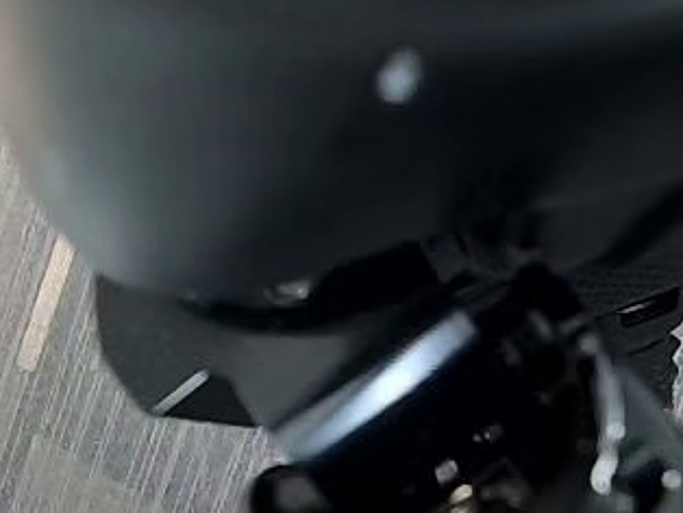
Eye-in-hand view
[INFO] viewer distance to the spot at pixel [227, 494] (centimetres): 63.2
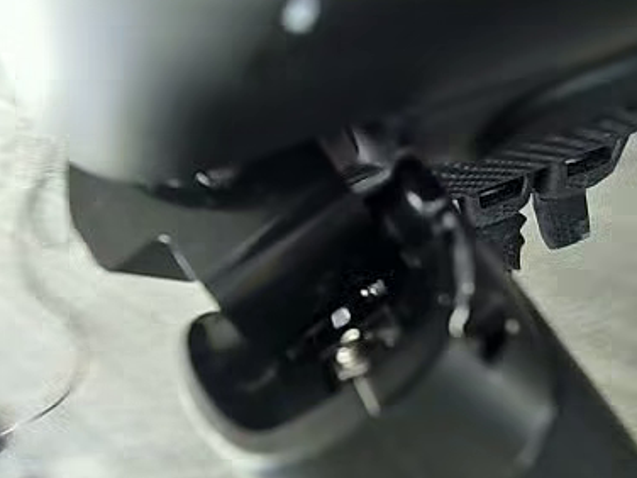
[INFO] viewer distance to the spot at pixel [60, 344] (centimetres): 89.6
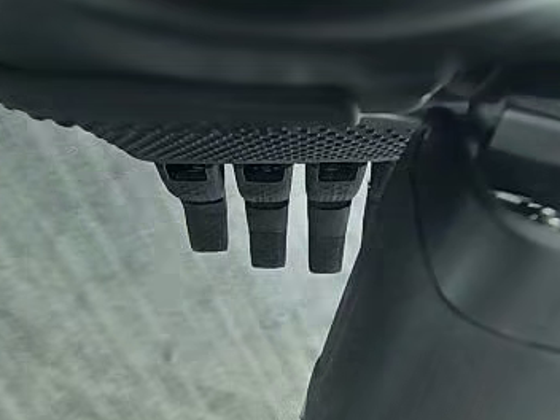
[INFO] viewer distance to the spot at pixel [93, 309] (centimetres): 63.7
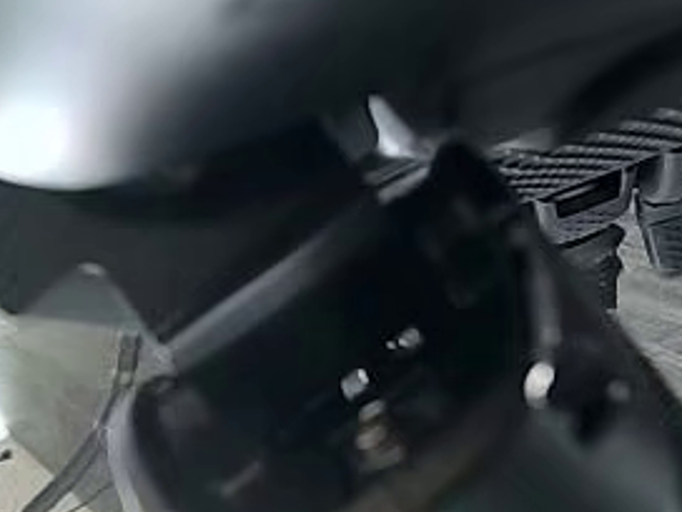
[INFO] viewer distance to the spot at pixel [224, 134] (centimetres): 6.5
